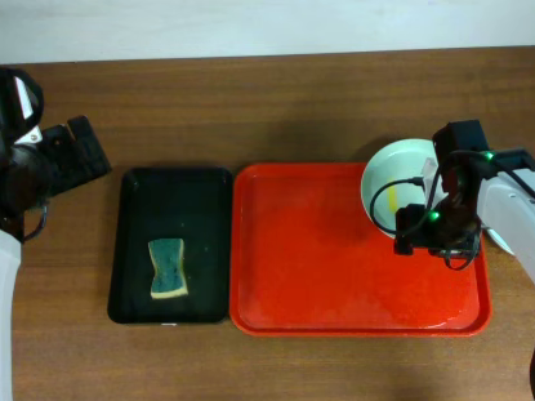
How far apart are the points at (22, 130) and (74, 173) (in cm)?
10.3
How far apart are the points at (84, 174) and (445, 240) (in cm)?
45.9
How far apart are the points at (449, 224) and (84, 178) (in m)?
0.44
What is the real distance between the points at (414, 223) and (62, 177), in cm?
45.1
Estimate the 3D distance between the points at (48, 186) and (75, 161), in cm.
4.7
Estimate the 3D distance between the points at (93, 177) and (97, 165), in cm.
1.4
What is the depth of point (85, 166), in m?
0.63
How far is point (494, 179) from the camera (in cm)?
60.9
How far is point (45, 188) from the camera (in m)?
0.58
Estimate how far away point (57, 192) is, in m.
0.62
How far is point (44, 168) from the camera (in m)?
0.57
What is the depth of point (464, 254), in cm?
80.6
